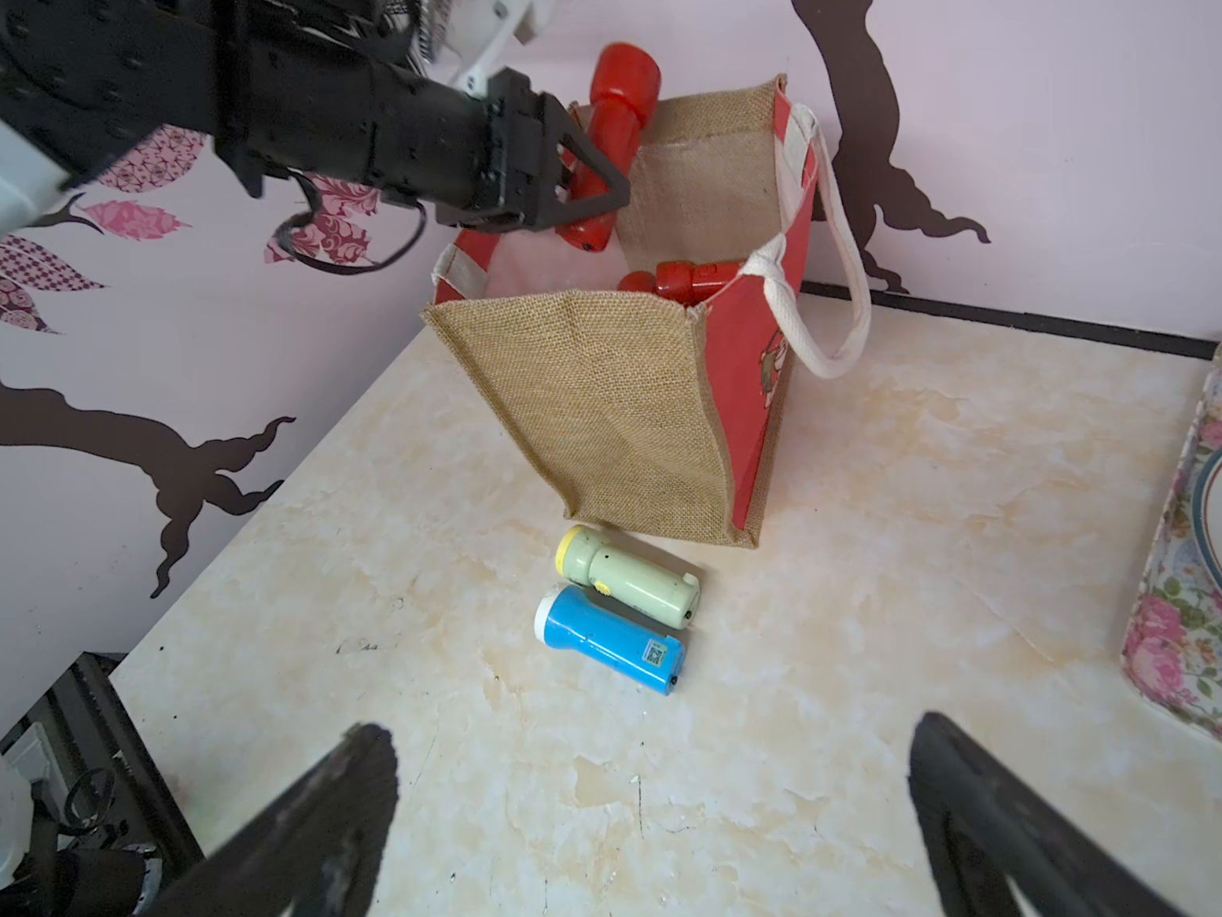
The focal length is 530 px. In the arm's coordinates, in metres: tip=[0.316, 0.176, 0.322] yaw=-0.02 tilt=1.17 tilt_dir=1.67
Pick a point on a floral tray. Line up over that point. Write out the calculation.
Floral tray: pixel (1202, 667)
Where the gripper would land: (790, 870)
Gap right in the image: about 0.258 m
Gap up in the image: about 0.090 m
Image right, in the arm's axes = (cos(yaw), sin(yaw)) = (cos(-0.02), sin(-0.02)) = (1.000, -0.020)
Image up, in the arm's axes = (-sin(yaw), cos(yaw)) = (0.020, 1.000)
Move = gap right * image right + gap up * image up = 0.258 * (1.000, -0.020) + 0.090 * (0.020, 1.000) = (0.260, 0.085) m
Target = tip + move = (0.316, 0.176) + (0.260, 0.085) = (0.576, 0.261) m
Length of the move = sqrt(0.260^2 + 0.085^2) = 0.274 m
Already lined up (within 0.02 m)? 0.274 >= 0.02, so no
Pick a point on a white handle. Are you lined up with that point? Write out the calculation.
White handle: pixel (762, 263)
Where the gripper would land: (790, 870)
Gap right in the image: about 0.039 m, ignoring height (the point only appears left of the landing spot because of the viewpoint)
Gap up in the image: about 0.223 m
Image right, in the arm's axes = (cos(yaw), sin(yaw)) = (cos(-0.02), sin(-0.02)) = (1.000, -0.020)
Image up, in the arm's axes = (-sin(yaw), cos(yaw)) = (0.020, 1.000)
Move = gap right * image right + gap up * image up = 0.039 * (1.000, -0.020) + 0.223 * (0.020, 1.000) = (0.043, 0.222) m
Target = tip + move = (0.316, 0.176) + (0.043, 0.222) = (0.359, 0.398) m
Length of the move = sqrt(0.043^2 + 0.222^2) = 0.226 m
Lined up (within 0.02 m)? 0.226 >= 0.02, so no
